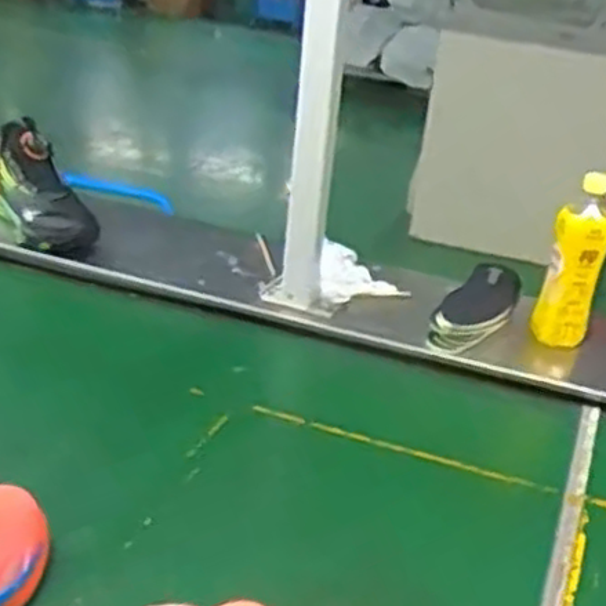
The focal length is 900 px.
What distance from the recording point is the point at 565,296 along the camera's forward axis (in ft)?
3.739

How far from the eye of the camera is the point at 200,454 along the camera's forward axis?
92.3 cm

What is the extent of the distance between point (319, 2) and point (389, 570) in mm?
654

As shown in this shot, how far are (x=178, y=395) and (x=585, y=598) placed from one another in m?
0.471

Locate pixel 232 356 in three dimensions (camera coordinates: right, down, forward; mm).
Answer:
(-86, 68, 1106)

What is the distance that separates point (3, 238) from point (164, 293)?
0.267 metres

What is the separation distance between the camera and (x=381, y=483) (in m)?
0.921

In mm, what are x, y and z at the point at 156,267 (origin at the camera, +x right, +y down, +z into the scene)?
(-200, -45, 1257)

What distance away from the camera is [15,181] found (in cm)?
136.6

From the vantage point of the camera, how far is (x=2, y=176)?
1.373m

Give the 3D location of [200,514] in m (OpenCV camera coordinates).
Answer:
(-0.099, 0.205, 0.856)

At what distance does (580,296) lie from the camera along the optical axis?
1.141 meters

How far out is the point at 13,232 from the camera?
1.298 meters

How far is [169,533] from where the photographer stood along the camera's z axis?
2.707 ft

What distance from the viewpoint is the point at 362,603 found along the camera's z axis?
77.8cm

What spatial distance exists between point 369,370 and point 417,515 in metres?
0.260
